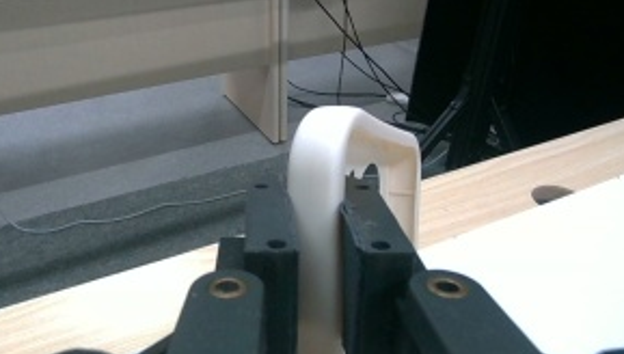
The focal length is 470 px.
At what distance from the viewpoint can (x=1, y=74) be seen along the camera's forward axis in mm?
1174

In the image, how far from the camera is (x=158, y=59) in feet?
4.496

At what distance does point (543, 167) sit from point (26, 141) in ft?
6.006

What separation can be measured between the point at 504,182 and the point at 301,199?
1.434 feet

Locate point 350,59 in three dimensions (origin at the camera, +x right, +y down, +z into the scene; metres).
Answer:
(0.135, -0.421, 1.701)

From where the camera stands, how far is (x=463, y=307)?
6.8 cm

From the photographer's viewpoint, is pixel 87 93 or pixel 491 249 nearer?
pixel 491 249

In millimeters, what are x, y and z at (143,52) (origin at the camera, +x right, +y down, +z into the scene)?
(-495, -365, 1338)

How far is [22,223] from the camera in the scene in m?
1.346

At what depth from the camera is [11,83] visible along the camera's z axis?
1198 millimetres

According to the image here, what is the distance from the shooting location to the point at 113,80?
133.5 cm

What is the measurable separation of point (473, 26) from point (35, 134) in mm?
1631

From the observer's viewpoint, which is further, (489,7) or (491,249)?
(489,7)

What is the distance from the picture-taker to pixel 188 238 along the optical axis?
1.327 meters

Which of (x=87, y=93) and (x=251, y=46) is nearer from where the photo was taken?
(x=87, y=93)

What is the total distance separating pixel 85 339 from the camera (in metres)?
0.312

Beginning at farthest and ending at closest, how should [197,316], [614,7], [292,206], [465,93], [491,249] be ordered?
1. [465,93]
2. [614,7]
3. [491,249]
4. [292,206]
5. [197,316]

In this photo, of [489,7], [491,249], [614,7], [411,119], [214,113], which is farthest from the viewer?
[214,113]

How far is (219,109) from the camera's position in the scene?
2004 mm

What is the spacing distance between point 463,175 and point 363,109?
1475 millimetres

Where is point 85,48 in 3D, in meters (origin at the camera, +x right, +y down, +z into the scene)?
(-0.629, -0.357, 1.248)

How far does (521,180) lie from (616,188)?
0.078 m

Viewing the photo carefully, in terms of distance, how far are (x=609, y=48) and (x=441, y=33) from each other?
409 mm
